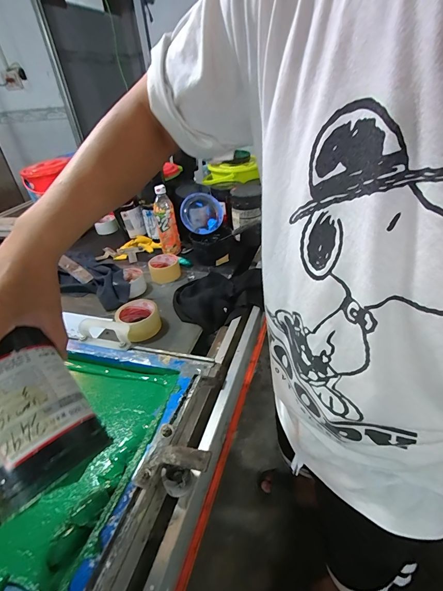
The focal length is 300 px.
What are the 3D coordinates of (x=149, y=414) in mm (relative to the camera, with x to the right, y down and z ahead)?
(-116, 191, 484)

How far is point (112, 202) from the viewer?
0.379 metres

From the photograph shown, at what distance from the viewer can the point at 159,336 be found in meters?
0.680

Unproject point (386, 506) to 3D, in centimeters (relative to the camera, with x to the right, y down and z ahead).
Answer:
(20.6, 26.4, 37.6)

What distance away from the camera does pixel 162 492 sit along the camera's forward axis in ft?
1.270

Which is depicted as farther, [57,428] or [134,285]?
[134,285]

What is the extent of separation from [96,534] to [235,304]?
47.4 centimetres

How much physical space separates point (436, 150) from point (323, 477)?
0.463 m

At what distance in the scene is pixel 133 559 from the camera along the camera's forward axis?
0.335 metres

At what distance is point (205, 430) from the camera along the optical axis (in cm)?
45.2

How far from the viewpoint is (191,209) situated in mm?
976

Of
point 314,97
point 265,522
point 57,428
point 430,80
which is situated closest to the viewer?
point 430,80

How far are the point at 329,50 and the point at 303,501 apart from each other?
1.288m

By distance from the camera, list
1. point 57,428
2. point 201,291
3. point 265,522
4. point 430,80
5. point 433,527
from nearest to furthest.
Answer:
point 430,80 < point 57,428 < point 433,527 < point 201,291 < point 265,522

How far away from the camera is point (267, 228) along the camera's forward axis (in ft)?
1.050

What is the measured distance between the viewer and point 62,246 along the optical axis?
13.20 inches

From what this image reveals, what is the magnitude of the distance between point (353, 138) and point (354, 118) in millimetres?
12

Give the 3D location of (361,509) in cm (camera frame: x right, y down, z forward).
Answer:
(19.2, 29.2, 41.2)

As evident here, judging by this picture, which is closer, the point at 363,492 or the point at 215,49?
the point at 215,49

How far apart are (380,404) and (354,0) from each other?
0.971ft

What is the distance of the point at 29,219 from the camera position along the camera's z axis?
1.001ft

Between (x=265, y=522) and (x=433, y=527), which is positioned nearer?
(x=433, y=527)

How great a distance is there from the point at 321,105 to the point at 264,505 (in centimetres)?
128.8
